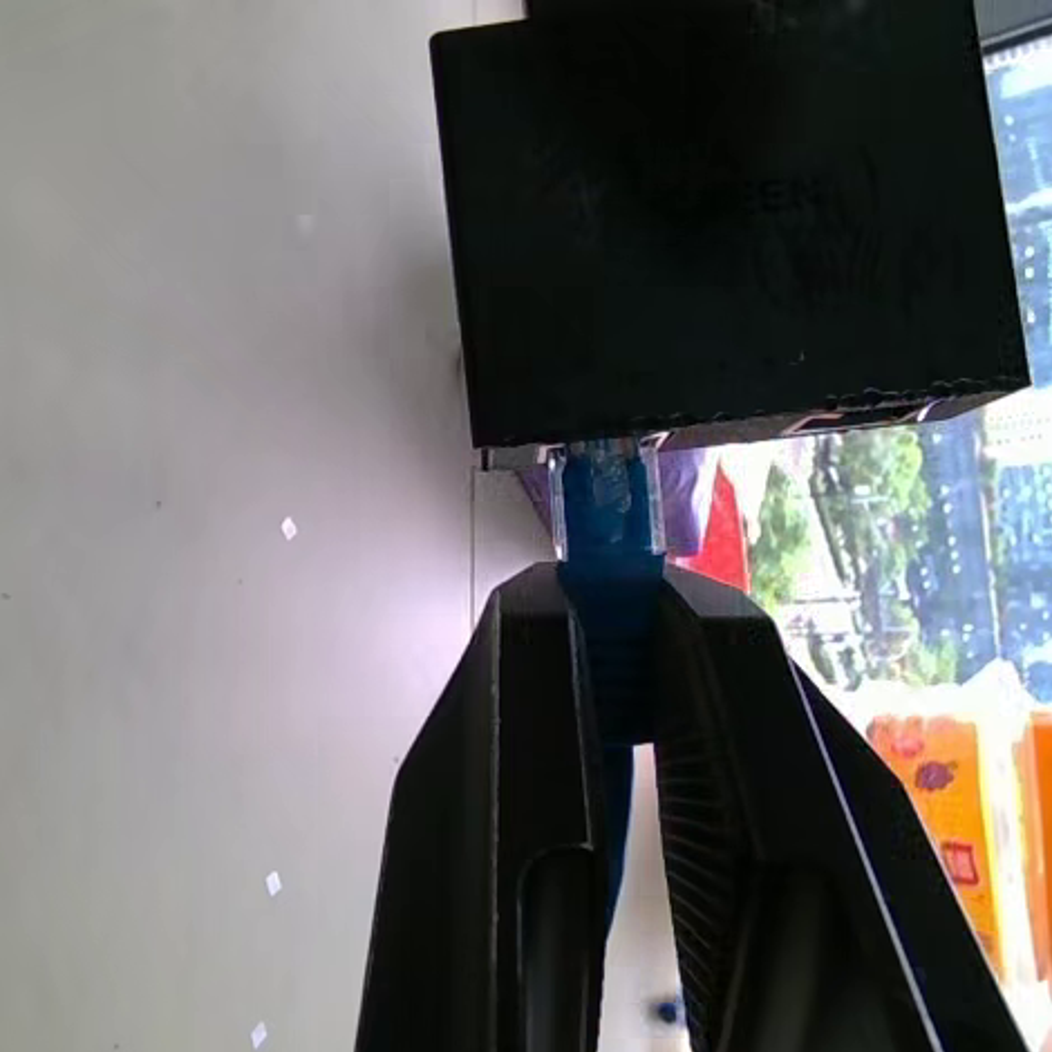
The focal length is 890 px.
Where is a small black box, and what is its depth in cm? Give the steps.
Pixel: (726, 211)
Opposite edges: (453, 248), (999, 188)
Size in the image = √((999 - 453)² + (248 - 188)²) = 549 px
True size ≈ 5.1 cm
Depth = focal length · true size / size in the image = 890 · 5.1 / 549 = 8.3 cm
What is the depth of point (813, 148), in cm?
8.4
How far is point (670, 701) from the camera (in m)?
0.079
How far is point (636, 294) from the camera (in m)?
0.085
